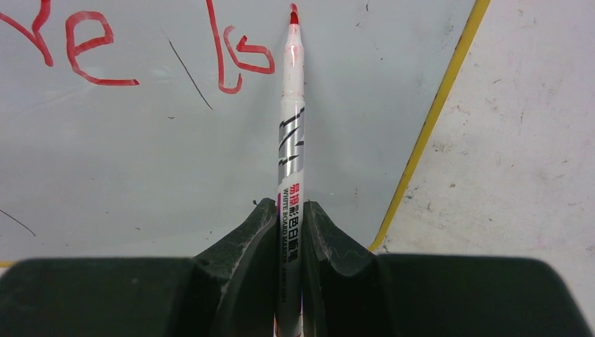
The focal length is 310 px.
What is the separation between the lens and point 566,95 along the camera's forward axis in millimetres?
287

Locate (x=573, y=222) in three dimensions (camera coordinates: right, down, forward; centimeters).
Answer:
(24.3, 4.8, 26.2)

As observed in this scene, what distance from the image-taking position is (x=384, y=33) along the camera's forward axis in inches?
4.63

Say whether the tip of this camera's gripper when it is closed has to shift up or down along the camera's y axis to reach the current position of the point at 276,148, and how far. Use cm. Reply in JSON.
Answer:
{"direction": "up", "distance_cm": 2.8}

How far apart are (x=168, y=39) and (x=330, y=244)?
0.096 metres

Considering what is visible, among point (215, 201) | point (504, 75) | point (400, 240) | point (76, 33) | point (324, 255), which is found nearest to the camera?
point (324, 255)

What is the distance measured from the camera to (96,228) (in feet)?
0.609

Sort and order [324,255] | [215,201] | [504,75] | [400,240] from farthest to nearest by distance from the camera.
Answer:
[504,75] → [400,240] → [215,201] → [324,255]

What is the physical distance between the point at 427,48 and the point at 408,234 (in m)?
0.174

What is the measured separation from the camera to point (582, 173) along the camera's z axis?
0.892 ft

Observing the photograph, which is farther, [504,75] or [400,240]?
[504,75]

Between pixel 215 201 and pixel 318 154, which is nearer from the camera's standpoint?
pixel 318 154

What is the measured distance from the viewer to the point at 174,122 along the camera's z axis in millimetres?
139

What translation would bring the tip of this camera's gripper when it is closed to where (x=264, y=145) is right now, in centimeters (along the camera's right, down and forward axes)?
(-1.2, -2.9, 0.1)

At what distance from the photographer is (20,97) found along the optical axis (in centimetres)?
12.8

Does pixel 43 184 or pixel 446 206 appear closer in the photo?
pixel 43 184

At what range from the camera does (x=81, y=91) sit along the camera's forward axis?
0.127 metres

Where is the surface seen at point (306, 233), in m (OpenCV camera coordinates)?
(0.004, 0.022, 0.102)

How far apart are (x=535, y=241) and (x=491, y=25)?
0.688ft

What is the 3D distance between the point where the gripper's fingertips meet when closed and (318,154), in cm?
3.1

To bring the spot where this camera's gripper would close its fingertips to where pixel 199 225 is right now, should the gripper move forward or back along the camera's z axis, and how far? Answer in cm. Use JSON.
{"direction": "forward", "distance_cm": 4.3}

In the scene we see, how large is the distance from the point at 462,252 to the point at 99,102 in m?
0.275

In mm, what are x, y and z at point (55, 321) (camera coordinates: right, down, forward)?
(-22, 14, 28)

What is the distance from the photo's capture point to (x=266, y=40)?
11.7 cm

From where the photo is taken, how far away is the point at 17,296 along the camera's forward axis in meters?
0.029

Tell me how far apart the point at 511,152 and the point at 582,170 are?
0.219ft

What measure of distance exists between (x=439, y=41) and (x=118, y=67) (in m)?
0.128
